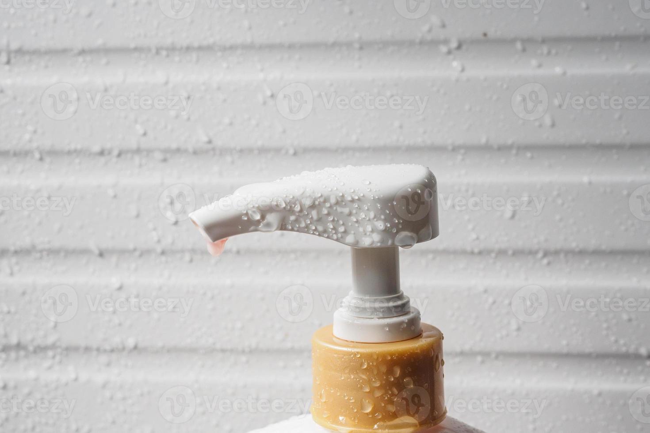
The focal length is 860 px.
camera depth of the pump neck: 21.5 centimeters
point (x=604, y=99) observed depth: 27.6 centimeters
farther target (point (x=596, y=1), the pump nozzle): point (x=596, y=1)
